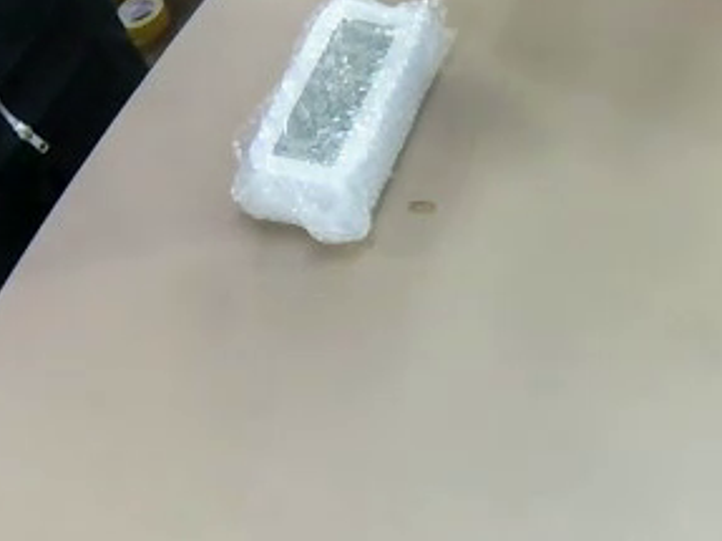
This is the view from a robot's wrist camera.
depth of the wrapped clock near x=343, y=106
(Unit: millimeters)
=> 538 millimeters
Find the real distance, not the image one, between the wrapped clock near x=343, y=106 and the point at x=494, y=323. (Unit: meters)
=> 0.156 meters
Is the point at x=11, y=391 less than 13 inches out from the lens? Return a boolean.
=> false
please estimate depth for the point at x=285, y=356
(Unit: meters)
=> 0.528 meters
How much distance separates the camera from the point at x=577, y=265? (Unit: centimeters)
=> 51.8 centimeters
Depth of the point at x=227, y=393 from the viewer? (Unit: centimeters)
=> 52.4 centimeters
